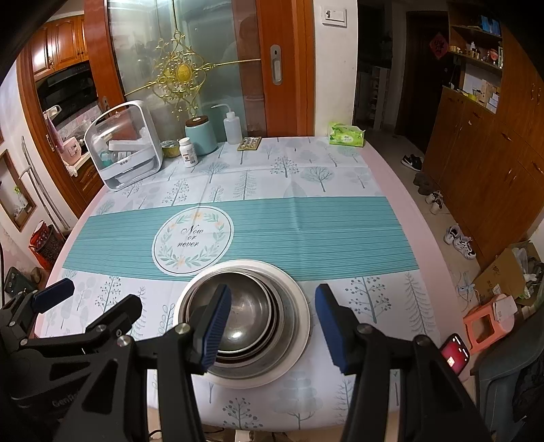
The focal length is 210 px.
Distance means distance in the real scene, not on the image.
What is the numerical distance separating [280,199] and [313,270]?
213 millimetres

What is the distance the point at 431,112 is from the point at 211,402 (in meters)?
3.230

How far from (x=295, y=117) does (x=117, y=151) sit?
67.9 cm

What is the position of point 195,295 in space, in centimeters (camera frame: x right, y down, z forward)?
(-10.5, 8.4, 26.1)

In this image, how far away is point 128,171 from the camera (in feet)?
1.956

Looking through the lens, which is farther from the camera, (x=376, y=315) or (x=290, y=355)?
(x=376, y=315)

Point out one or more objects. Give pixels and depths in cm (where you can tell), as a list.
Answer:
- wooden cabinet (493, 163)
- plate (299, 326): 30.9 cm

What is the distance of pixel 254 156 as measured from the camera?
0.671 m

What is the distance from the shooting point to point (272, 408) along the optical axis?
0.741 ft

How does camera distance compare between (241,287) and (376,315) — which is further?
(376,315)

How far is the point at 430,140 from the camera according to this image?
1.510 meters

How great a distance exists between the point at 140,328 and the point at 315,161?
649mm

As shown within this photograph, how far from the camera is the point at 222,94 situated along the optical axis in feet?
2.198

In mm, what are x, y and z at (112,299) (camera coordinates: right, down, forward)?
(-361, 146, 348)

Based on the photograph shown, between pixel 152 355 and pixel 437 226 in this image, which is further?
pixel 437 226

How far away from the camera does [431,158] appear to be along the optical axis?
5.142 ft

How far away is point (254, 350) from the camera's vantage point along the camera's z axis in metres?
0.224

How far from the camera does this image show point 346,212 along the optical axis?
47.1 centimetres
